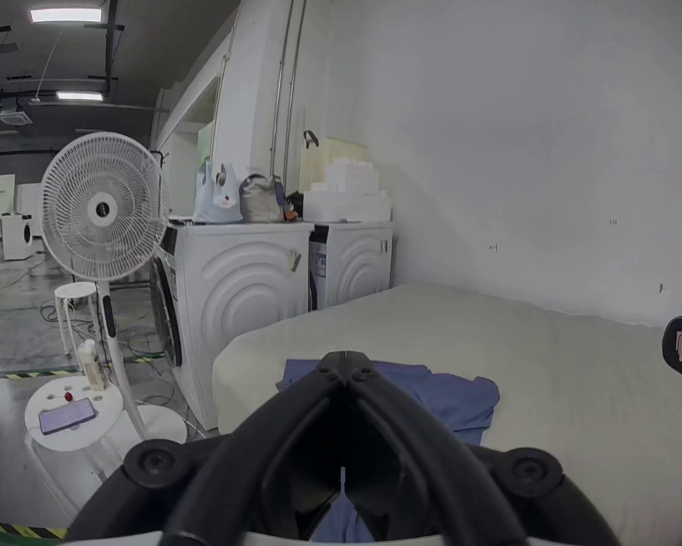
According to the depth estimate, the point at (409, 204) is 1.65 metres from the camera.
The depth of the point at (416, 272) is 1.68 metres.
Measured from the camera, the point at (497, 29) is 0.97 metres away.
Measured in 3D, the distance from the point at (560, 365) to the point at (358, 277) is 1.03 metres.
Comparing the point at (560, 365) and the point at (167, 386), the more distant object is the point at (167, 386).
